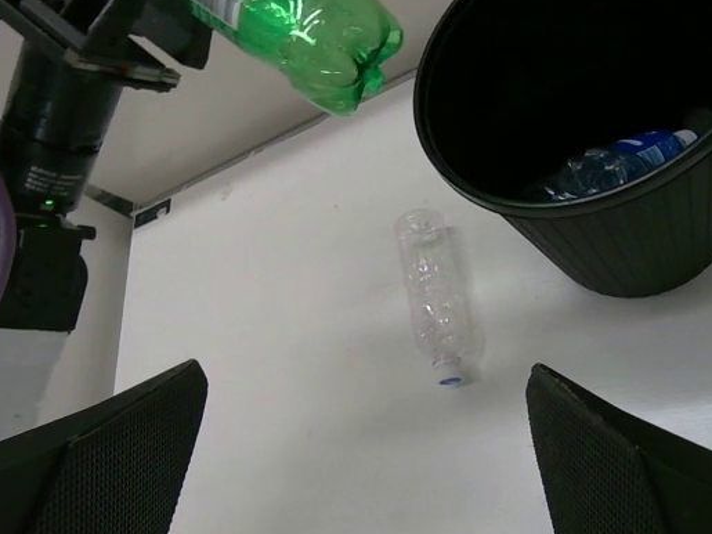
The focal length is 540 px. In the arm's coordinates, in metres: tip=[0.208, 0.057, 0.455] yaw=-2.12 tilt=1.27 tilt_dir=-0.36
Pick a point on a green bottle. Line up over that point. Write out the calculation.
Green bottle: pixel (318, 25)
Where the gripper would land: (631, 459)
Error right in the image ~ -0.052 m
Error up in the image ~ 0.179 m
Image right, in the arm's axes = (cos(yaw), sin(yaw)) = (cos(-2.12), sin(-2.12)) = (-0.522, -0.853)
Image up, in the arm's axes = (-sin(yaw), cos(yaw)) = (0.853, -0.522)
Move = error right * image right + error up * image up = -0.052 * (-0.522, -0.853) + 0.179 * (0.853, -0.522) = (0.180, -0.049) m
Target = tip + move = (0.208, 0.057) + (0.180, -0.049) = (0.388, 0.008) m
Length of the move = sqrt(0.180**2 + (-0.049)**2) = 0.187 m
Lined up already (within 0.02 m)? 0.187 >= 0.02, so no
